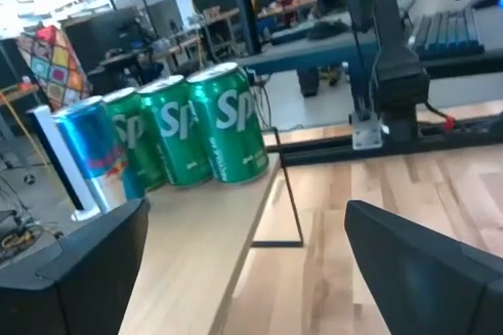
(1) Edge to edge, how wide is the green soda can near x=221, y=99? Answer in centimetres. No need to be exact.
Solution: It's about 6 centimetres across.
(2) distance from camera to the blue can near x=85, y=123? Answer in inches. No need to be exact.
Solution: It's 12 inches away.
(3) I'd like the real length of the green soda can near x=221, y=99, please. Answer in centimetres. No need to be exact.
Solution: It's about 12 centimetres long.
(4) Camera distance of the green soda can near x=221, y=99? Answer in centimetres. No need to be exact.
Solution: It's 32 centimetres away.
